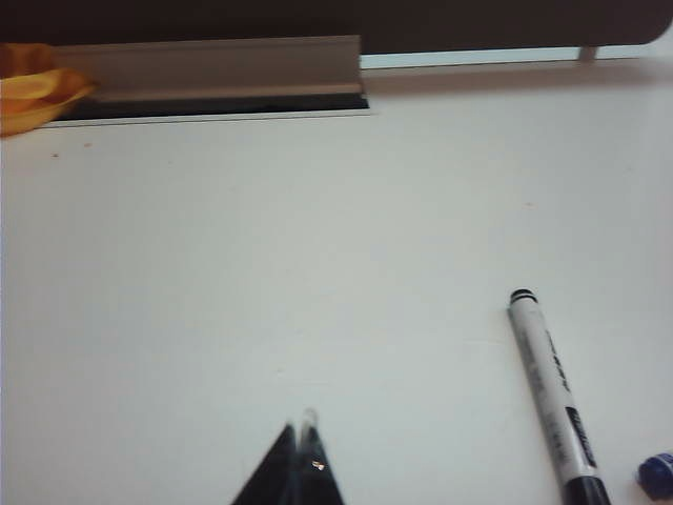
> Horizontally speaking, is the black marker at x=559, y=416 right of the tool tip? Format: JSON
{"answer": true}
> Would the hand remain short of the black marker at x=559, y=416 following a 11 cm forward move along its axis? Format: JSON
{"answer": false}
